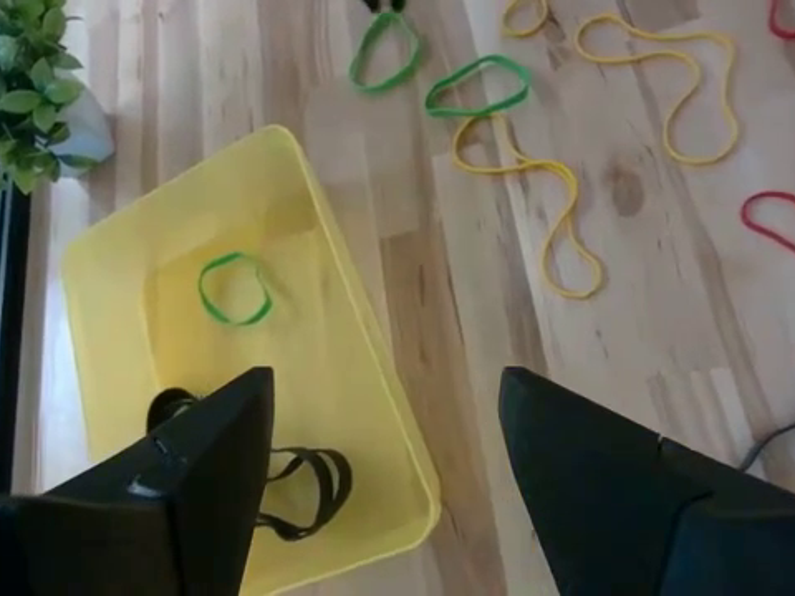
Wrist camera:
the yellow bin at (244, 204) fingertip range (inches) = 12.1
